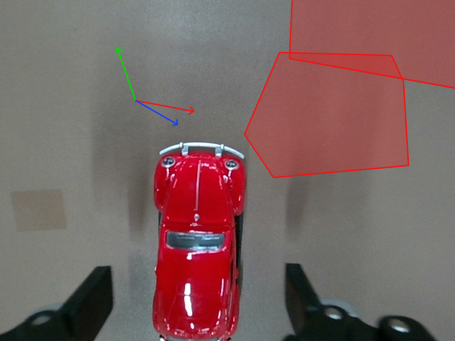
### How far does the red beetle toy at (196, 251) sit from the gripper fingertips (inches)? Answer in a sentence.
From the fingertips, the distance to the red beetle toy at (196, 251) comes to 1.3 inches.

